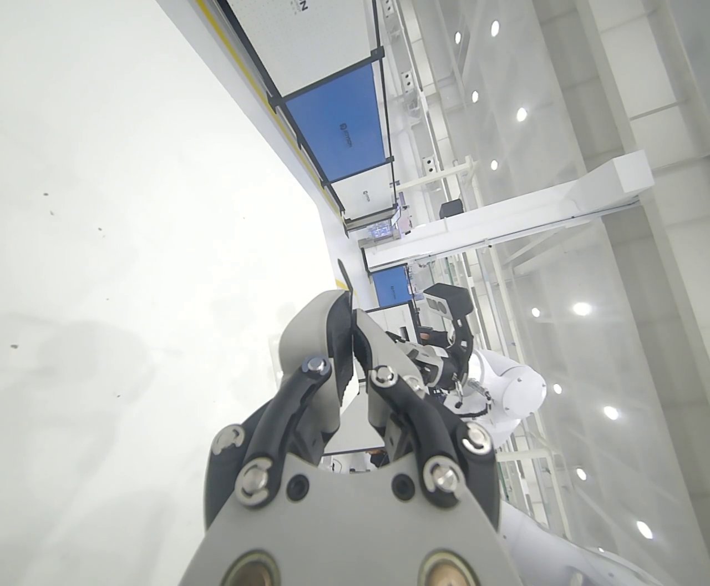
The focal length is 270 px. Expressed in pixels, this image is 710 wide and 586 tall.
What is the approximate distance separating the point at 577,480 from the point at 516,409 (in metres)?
4.84

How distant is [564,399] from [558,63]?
390.5cm

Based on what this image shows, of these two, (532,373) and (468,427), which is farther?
(532,373)

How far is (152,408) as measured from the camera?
183mm

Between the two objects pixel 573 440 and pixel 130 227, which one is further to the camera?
pixel 573 440

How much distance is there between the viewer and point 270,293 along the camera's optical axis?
39.8 centimetres

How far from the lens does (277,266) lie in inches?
17.31

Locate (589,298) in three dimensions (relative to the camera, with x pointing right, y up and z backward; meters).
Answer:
(2.630, 0.106, -2.687)

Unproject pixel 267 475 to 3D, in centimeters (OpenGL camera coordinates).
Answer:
(-2.0, -4.2, -6.3)

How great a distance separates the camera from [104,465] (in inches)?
5.69

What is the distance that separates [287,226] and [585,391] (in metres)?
4.10

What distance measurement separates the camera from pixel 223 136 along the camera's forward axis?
34.4cm

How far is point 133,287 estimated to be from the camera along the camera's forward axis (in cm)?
19.0

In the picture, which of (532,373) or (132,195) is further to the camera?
(532,373)

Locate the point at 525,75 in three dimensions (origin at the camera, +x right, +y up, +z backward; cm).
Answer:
(196.2, 256.4, -266.3)

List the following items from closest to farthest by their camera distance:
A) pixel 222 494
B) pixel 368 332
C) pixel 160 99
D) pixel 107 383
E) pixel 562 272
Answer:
pixel 222 494, pixel 368 332, pixel 107 383, pixel 160 99, pixel 562 272

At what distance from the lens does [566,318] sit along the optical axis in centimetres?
308.5

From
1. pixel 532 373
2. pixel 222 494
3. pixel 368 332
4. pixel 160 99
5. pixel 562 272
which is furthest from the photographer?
pixel 562 272

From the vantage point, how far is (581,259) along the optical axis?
269.5 centimetres

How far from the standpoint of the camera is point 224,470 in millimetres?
68

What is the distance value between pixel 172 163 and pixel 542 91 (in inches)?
150.22

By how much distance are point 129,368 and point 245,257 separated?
0.679ft

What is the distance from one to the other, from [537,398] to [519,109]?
3951mm
